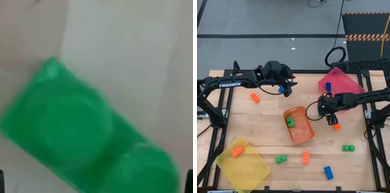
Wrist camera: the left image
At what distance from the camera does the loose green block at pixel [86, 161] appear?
105 mm
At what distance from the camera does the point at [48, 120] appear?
99 mm
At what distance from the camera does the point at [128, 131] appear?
131 mm
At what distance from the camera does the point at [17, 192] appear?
131 mm
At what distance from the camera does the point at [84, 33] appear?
137 mm
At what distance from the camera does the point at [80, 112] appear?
102 mm
